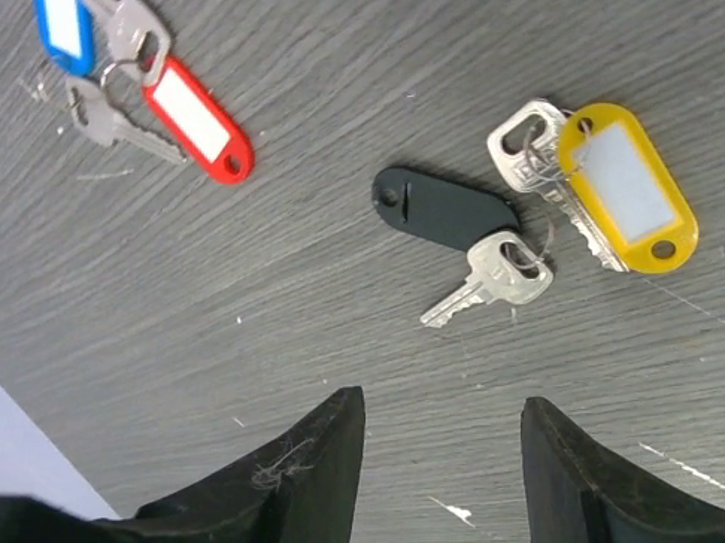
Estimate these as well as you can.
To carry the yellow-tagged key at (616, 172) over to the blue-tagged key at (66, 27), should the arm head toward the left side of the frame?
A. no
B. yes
B

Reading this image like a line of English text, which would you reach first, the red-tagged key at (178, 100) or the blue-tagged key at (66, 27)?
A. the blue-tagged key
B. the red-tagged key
A

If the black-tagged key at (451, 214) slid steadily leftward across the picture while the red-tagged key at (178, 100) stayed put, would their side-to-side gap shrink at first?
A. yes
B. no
A

